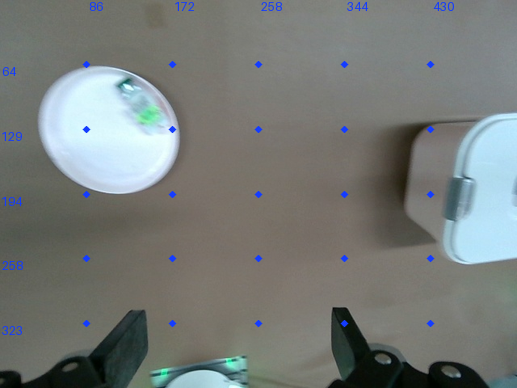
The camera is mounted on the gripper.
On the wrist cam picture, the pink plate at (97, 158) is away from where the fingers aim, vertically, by 95 millimeters up.
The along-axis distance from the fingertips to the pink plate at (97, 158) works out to 324 millimeters.
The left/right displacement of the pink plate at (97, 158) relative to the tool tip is 243 millimeters left.
